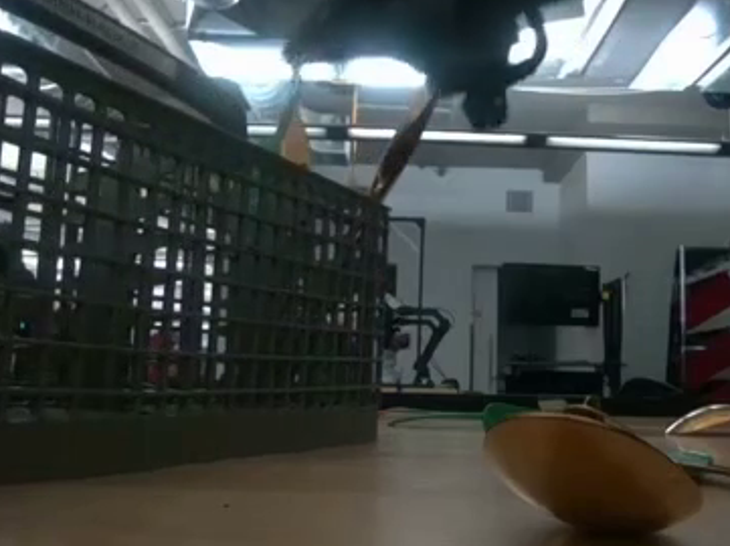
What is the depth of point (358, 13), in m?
0.349
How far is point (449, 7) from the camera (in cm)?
27.7
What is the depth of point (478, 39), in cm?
29.4
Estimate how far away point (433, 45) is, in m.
0.293
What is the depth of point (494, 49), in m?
0.305
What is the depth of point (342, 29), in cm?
37.8
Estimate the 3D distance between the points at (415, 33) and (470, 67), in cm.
2.9
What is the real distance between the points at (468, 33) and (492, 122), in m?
0.105
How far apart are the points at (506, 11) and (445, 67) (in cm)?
4.5
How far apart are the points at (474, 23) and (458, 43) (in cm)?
1.3
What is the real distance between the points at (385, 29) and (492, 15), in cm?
7.8
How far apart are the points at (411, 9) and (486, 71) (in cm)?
4.3
